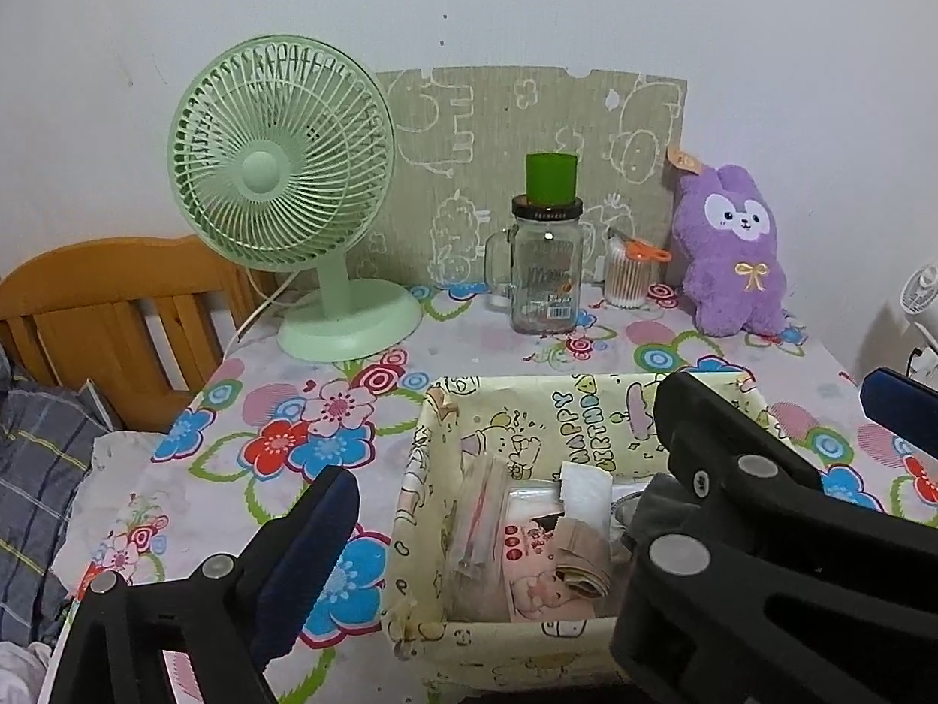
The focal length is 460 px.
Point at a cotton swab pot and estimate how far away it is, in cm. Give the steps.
Position in the image: (628, 276)
Endpoints: (605, 265), (654, 282)
Apparent size = sqrt((654 - 605)**2 + (282 - 265)**2) = 52 px
True size ~ 6.4 cm
Depth = focal length * true size / apparent size = 460 * 6.4 / 52 = 56.6 cm
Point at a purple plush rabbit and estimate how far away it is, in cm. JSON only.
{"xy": [733, 253], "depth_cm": 48.3}
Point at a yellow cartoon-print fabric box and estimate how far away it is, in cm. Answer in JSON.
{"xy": [523, 411], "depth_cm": 26.6}
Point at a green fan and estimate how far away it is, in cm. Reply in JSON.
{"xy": [282, 178], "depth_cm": 30.7}
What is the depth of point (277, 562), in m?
0.071
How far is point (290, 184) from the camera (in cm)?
31.4
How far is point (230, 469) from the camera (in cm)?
30.9
